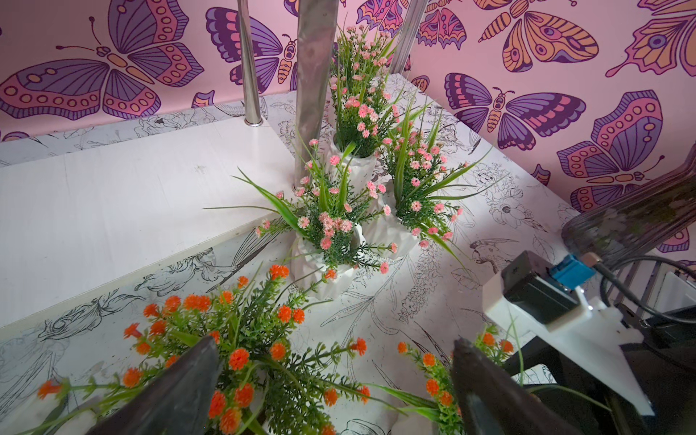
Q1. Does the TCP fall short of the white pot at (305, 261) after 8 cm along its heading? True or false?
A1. True.

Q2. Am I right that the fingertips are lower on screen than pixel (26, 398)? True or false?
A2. False.

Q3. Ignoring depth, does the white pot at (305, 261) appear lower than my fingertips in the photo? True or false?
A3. False.

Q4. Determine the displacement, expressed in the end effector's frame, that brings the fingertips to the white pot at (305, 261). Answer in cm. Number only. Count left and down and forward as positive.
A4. 3.4, 8.1, 15.8

